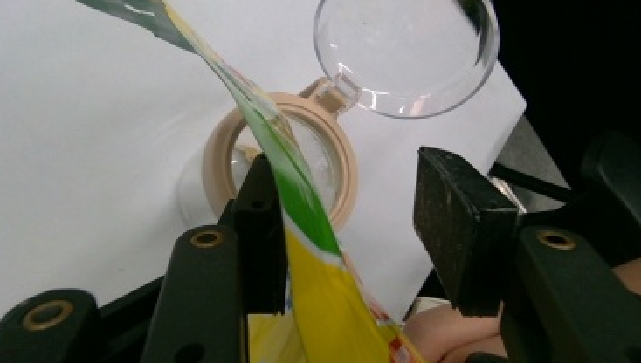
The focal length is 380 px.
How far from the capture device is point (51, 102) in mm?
221

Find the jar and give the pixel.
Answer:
(236, 138)

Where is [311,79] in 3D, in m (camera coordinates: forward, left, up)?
(0.317, 0.007, 0.086)

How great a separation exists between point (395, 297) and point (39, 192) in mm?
262

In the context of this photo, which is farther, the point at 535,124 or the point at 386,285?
the point at 535,124

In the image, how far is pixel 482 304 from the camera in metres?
0.081

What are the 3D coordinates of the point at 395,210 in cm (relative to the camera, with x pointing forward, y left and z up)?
(33.6, -6.6, -2.5)

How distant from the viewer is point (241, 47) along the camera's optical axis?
0.951 ft

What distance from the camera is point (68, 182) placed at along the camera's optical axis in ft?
0.716

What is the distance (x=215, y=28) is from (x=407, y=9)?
17.4 cm

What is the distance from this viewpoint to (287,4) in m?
0.319

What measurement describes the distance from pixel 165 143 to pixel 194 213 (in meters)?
0.050

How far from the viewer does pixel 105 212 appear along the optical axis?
0.225 metres

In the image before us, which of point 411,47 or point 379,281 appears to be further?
point 379,281

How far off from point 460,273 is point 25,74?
0.843ft

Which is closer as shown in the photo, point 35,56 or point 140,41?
point 35,56

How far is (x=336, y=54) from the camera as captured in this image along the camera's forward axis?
0.594 feet

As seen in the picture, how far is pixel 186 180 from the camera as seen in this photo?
25.1 cm
